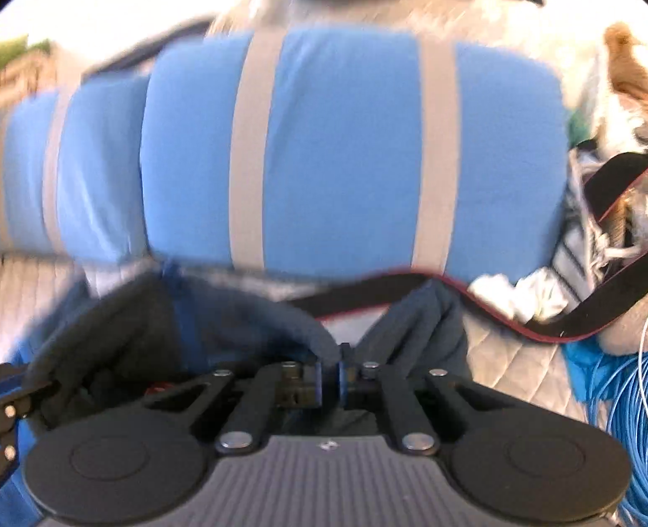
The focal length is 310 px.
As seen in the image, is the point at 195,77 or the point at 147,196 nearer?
the point at 195,77

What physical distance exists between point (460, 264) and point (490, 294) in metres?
0.052

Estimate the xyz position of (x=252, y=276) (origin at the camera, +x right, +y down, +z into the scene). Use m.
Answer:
(-0.098, 0.017, 0.414)

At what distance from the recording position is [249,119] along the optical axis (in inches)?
13.12

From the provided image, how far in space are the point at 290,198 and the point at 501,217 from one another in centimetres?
25.1

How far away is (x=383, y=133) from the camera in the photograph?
0.317 m

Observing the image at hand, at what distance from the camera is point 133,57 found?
15.76 inches

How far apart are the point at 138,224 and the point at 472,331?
0.496 metres

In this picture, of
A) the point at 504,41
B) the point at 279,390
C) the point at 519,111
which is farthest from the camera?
the point at 504,41

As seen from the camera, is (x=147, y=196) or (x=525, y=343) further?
(x=147, y=196)

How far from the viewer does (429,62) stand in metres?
0.291

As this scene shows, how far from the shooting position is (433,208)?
0.333m

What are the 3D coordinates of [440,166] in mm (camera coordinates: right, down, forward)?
(130, -109, 317)

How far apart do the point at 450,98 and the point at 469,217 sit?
5.57 inches

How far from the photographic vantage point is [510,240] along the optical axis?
1.078ft

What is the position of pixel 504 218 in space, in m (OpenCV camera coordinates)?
(0.214, -0.055, 0.322)

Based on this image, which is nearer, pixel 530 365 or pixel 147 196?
pixel 530 365

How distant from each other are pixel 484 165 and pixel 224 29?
0.450m

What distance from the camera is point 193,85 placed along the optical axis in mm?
335

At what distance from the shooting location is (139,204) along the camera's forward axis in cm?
41.3

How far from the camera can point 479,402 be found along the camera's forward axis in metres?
0.071

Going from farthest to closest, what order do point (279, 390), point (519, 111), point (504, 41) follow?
point (504, 41), point (519, 111), point (279, 390)

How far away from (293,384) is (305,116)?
1.019 ft
